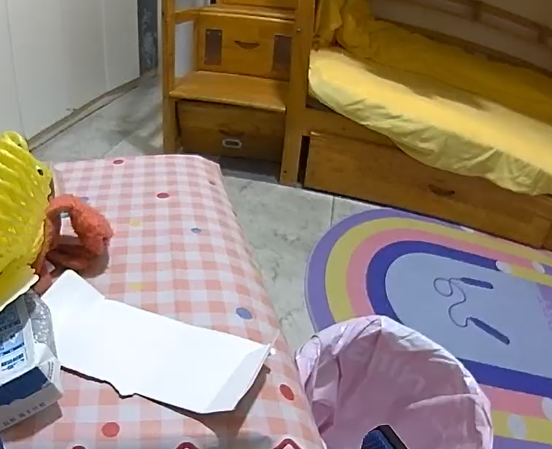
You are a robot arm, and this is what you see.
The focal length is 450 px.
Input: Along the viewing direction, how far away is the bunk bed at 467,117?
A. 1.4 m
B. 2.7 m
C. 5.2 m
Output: A.
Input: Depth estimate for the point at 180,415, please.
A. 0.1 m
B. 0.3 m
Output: B.
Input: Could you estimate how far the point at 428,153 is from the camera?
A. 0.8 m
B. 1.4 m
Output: B.
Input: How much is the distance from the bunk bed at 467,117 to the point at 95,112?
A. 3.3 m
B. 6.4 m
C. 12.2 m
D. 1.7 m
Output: D.
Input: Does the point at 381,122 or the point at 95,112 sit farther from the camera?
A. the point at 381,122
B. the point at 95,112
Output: B.
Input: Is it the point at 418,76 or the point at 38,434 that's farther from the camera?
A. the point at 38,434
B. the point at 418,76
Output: B.
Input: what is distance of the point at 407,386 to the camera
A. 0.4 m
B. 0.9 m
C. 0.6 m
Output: C.
